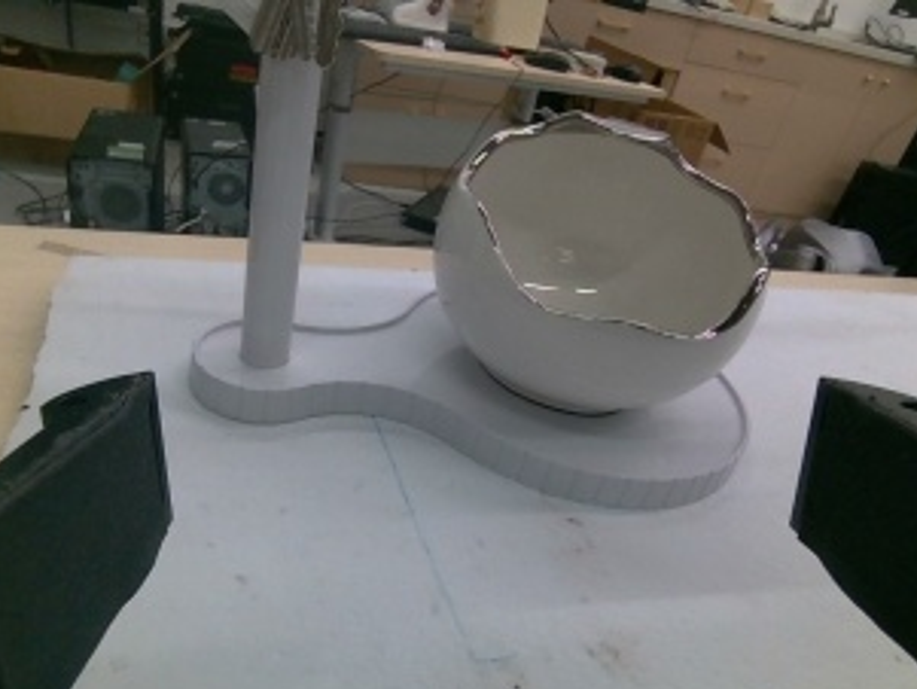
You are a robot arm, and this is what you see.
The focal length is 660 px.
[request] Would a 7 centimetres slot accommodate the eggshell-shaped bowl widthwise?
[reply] no
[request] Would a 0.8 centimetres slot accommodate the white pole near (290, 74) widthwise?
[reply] no
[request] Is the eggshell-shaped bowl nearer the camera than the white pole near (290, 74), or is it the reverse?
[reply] the white pole
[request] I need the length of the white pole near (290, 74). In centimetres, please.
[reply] about 11.8 centimetres
